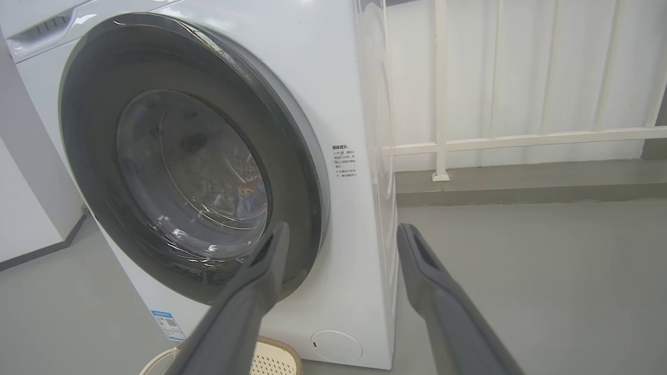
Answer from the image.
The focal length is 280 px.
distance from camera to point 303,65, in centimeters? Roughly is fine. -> 32cm.
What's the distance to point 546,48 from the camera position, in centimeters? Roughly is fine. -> About 87cm from the camera.
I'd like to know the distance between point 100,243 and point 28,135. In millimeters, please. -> Around 711mm.
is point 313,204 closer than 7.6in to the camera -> No.
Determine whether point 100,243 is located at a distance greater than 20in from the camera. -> Yes.
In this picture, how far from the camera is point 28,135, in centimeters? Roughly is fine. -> The camera is 134cm from point 28,135.
